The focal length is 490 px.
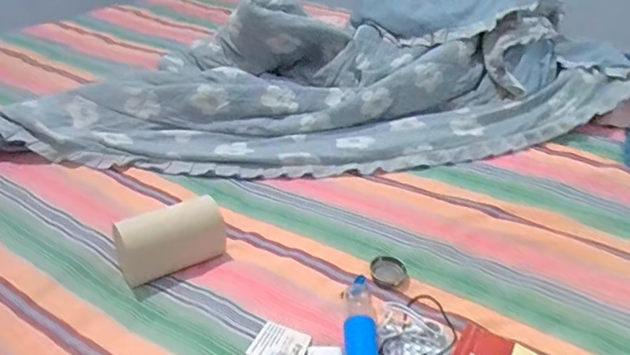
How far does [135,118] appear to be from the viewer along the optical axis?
35.58 inches

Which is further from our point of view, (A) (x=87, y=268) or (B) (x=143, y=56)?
(B) (x=143, y=56)

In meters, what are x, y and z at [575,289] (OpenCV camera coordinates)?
(0.336, 0.144, 0.658)

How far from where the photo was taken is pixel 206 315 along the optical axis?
1.929 ft

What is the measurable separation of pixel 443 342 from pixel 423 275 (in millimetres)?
109

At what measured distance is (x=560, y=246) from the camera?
28.18 inches

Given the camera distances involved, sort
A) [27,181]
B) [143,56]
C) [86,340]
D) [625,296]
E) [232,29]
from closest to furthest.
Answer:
[86,340], [625,296], [27,181], [232,29], [143,56]

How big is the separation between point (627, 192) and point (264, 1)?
753mm

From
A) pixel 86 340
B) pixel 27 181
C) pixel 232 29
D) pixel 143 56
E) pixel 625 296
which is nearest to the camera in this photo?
pixel 86 340

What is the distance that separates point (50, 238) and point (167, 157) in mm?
245

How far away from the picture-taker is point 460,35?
1.046 metres

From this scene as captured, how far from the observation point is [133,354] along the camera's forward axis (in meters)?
0.548

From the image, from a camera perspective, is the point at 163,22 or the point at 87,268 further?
the point at 163,22

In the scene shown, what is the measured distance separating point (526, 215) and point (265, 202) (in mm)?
410

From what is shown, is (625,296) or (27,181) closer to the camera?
(625,296)

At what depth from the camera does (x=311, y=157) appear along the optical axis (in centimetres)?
86.1

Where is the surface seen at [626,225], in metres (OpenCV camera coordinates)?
(0.470, 0.072, 0.769)

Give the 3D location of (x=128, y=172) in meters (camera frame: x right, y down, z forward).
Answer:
(-0.318, -0.009, 0.812)

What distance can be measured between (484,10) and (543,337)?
0.724 meters

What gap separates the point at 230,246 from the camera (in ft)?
2.214

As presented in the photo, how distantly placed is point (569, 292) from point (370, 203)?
28.6cm

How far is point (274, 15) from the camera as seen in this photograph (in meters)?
1.013

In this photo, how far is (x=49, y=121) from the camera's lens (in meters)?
0.858
